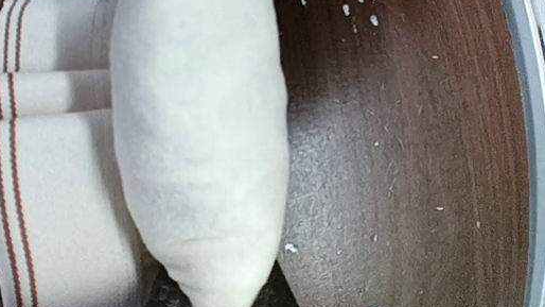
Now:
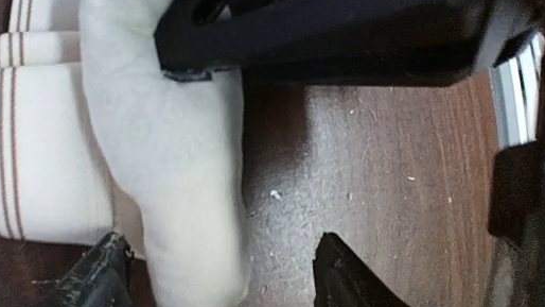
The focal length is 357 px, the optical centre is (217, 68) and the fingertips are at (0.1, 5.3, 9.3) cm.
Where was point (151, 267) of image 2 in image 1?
out of view
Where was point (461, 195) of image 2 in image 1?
[490, 218]
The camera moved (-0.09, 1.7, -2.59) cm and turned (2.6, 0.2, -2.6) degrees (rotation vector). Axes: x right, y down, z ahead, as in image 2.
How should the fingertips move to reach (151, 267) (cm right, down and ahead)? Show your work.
Match in image 1: out of view, so can't triangulate
Depth ≈ 8.2 cm
Right of the camera ≈ -1.7 cm
Down from the camera ≈ 5.1 cm
From the fingertips = (right, down, depth) − fingertips = (-1.7, 5.1, 8.2) − (0.1, 5.3, 9.3) = (-1.8, -0.2, -1.1) cm
Between the fingers? yes
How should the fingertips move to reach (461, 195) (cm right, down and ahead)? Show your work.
Match in image 1: (490, 218)
Lens distortion: too large to triangulate
Depth ≈ 15.2 cm
Right of the camera ≈ 13.1 cm
Down from the camera ≈ 6.8 cm
From the fingertips = (right, down, depth) − fingertips = (13.1, 6.8, 15.2) − (0.1, 5.3, 9.3) = (13.0, 1.5, 5.9) cm
Between the fingers? no
